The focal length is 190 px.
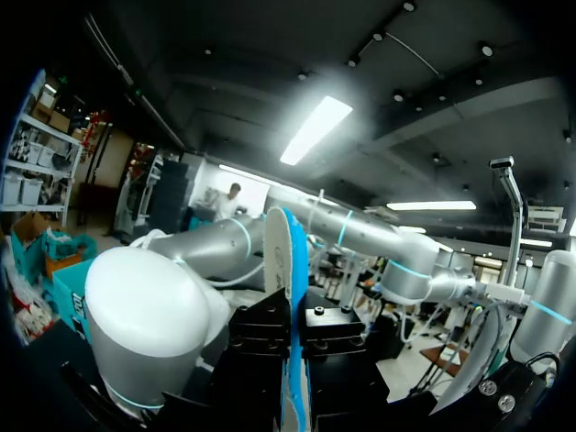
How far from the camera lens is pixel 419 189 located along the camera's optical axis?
3349mm

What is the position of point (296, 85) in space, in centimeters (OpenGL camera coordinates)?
(9.7, 165.5, -206.2)

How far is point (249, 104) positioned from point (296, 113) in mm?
797

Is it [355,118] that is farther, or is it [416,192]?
[416,192]

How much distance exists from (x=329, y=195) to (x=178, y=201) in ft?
12.233

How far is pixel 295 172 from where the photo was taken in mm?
4665

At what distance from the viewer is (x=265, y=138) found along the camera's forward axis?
11.887 ft

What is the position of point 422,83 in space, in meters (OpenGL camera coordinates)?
(1.355, 1.371, -1.271)

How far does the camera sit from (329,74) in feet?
5.672

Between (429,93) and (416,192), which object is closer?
(429,93)

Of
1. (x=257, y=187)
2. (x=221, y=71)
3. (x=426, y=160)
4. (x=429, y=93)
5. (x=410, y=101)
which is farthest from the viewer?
(x=257, y=187)

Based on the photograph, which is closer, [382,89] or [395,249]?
[395,249]

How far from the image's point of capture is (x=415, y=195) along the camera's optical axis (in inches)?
145.55

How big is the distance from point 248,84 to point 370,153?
6.673ft

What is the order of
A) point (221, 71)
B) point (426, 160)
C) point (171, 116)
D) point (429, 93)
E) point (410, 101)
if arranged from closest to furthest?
point (429, 93) → point (410, 101) → point (221, 71) → point (426, 160) → point (171, 116)

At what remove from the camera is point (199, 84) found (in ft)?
7.890

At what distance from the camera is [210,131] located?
398.1 centimetres

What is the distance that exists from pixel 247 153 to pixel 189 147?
1487mm

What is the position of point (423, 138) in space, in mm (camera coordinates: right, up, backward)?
(1880, 1110, -2071)

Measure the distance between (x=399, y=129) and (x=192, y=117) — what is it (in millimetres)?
3988

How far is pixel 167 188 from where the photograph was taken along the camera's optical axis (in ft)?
5.661

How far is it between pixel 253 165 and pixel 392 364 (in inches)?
184.02

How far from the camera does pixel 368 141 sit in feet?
7.869
